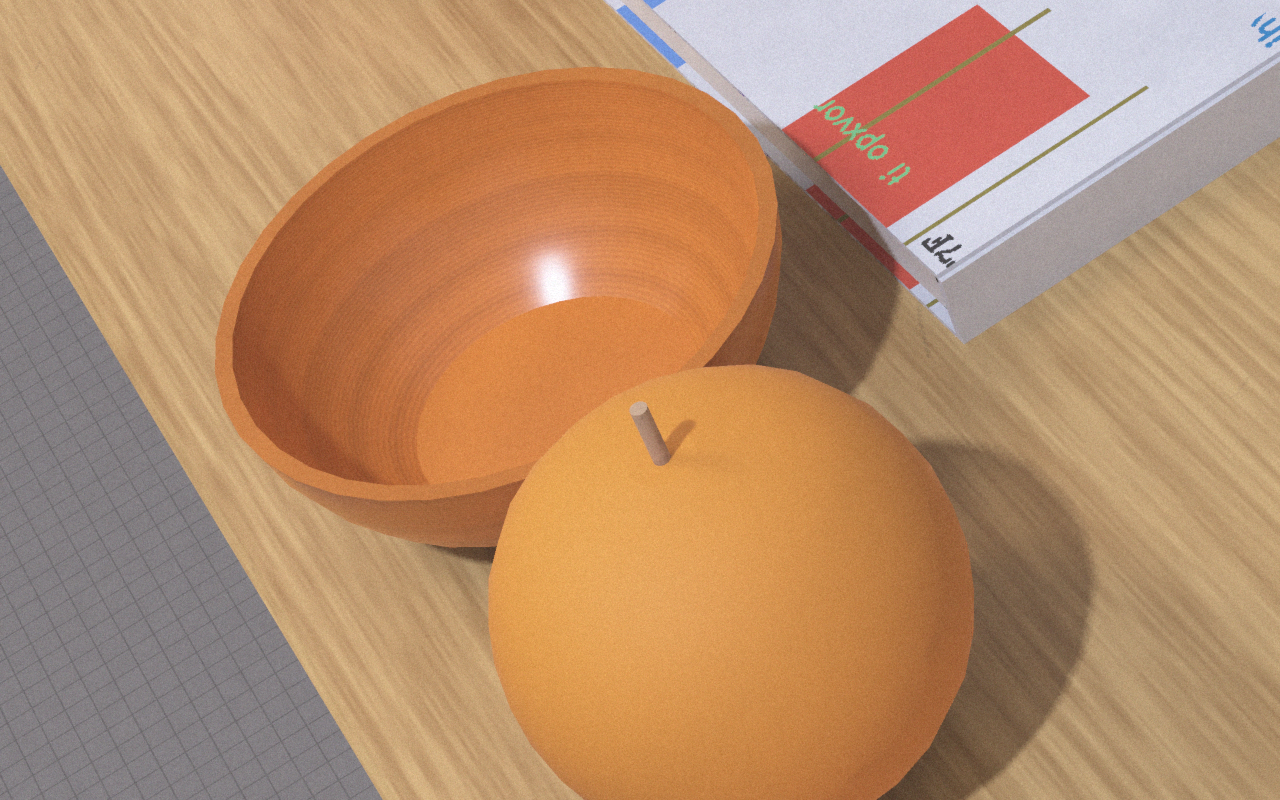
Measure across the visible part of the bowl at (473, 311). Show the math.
Physical span: about 9.3 cm
Endpoints: (263, 458), (743, 123)
Apparent span = sqrt((743 - 263)^2 + (458 - 123)^2) = 585 px
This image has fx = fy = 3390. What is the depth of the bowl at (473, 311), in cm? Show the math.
Depth = focal length * physical span / apparent span = 3390 * 9.3 / 585 = 53.9 cm
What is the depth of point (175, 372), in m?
0.597
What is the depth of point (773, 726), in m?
0.445
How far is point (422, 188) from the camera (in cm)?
57.0
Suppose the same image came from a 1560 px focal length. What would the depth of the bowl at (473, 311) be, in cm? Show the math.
Depth = focal length * physical span / apparent span = 1560 * 9.3 / 585 = 24.8 cm
